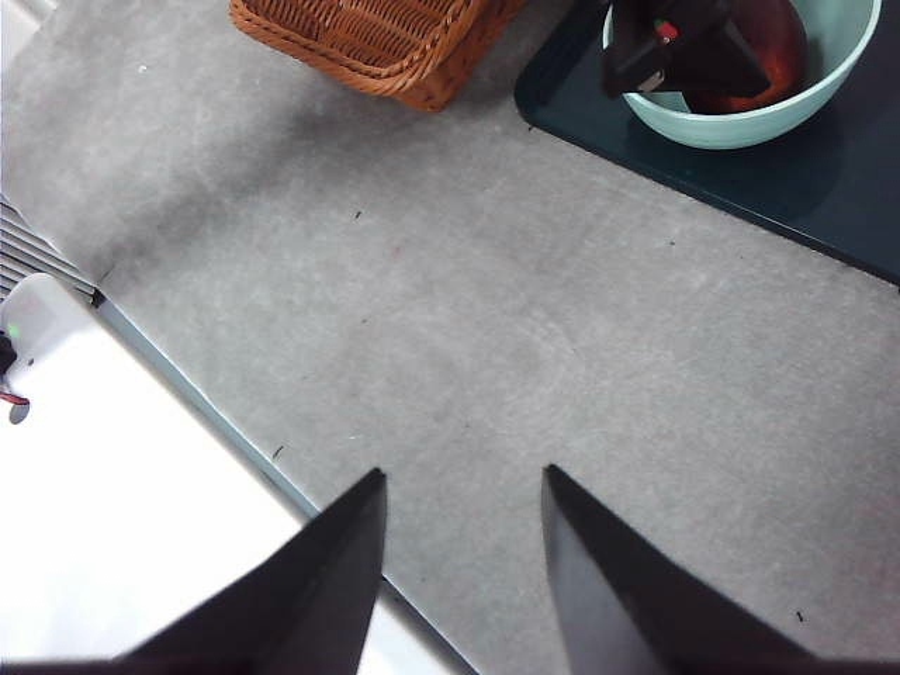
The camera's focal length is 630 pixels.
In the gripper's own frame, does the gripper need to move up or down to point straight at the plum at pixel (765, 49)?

In gripper coordinates, the vertical direction toward the plum at pixel (765, 49) is up.

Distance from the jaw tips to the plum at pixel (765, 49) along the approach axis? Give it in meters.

About 0.216 meters.

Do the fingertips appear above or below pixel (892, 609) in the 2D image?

The fingertips appear above pixel (892, 609) in the 2D image.

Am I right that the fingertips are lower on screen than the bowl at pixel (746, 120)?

Yes.

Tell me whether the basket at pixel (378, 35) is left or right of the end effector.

Pretty sure it's left.

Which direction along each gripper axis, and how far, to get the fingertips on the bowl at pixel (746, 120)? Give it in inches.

You'd move 4.9 inches right, 2.3 inches up and 7.6 inches forward.

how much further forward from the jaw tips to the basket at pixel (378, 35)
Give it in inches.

15.5 inches in the pointing direction.

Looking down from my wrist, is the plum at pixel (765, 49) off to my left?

No

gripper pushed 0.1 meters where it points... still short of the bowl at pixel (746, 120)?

Yes

